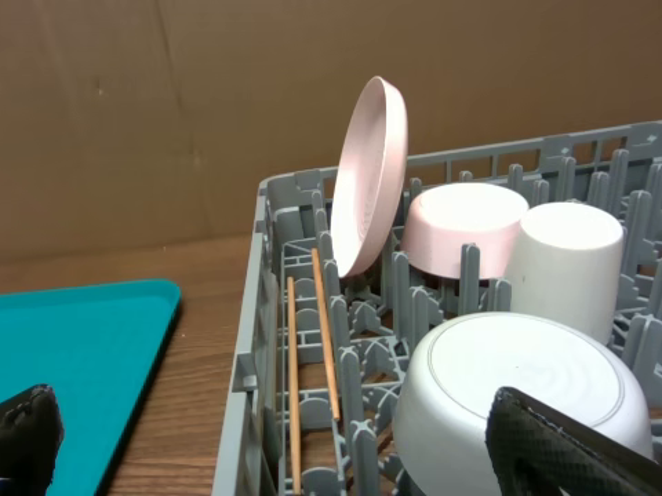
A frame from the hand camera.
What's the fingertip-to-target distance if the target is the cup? 25.7 centimetres
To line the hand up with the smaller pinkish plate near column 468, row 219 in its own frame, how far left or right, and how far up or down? 15.9 centimetres to the right; 6.1 centimetres down
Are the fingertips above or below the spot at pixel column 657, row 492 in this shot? above
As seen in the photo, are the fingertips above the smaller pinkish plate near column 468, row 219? no
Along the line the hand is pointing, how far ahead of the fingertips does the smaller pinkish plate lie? 27.2 centimetres
